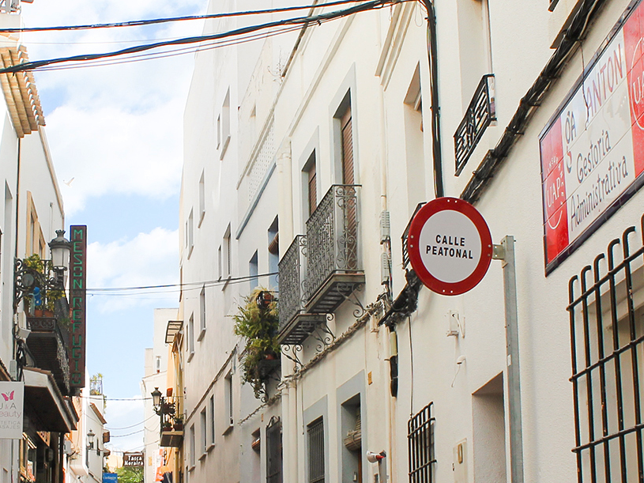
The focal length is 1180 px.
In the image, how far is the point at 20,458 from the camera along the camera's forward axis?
19.4 m

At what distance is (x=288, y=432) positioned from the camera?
16.6 metres

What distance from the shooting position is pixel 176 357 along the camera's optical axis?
40.8 meters

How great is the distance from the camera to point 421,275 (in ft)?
21.5

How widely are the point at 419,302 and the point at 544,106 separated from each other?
3538 millimetres

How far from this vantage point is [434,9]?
9.90 metres

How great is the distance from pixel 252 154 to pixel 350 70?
7.13 m

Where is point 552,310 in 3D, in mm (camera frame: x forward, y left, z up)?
(6727, -1259, -383)

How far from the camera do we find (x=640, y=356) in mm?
5608

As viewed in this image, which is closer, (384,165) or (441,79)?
(441,79)

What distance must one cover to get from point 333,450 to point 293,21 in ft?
18.8

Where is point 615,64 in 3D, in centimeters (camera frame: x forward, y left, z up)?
(561, -132, 80)

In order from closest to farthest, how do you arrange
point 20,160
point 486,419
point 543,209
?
point 543,209
point 486,419
point 20,160

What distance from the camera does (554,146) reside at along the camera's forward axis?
6713mm

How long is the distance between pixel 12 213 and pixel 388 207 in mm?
7400

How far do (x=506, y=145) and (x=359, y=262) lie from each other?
527 centimetres

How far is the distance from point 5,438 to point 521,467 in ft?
33.3

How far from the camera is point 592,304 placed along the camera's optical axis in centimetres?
616

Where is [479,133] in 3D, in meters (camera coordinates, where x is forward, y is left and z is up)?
(8.44, -1.07, 0.74)

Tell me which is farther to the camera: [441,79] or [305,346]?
[305,346]

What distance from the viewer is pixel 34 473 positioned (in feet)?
76.5

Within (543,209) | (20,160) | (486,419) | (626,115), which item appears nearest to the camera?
(626,115)

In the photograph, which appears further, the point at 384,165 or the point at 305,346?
the point at 305,346
